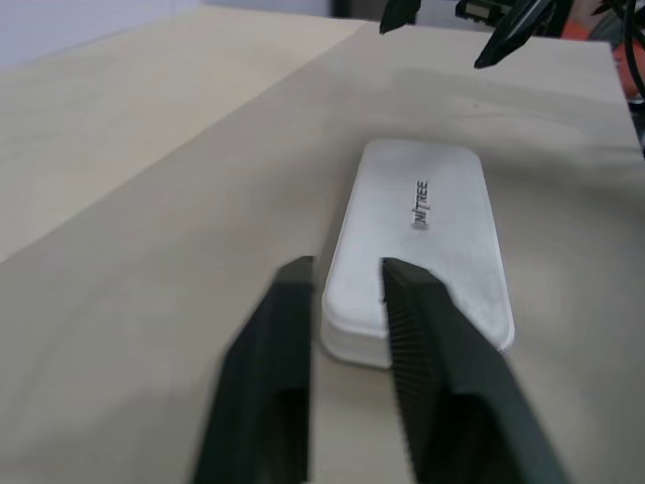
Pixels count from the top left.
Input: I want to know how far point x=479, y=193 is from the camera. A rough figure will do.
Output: 250 mm
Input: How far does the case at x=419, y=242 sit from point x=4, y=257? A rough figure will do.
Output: 255 mm
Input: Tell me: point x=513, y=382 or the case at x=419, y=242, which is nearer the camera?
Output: point x=513, y=382
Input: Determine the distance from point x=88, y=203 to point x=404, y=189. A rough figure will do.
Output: 229 mm
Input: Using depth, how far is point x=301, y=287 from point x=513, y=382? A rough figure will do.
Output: 40 mm
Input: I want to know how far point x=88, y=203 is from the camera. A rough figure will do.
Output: 291 mm
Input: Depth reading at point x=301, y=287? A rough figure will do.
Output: 79 mm
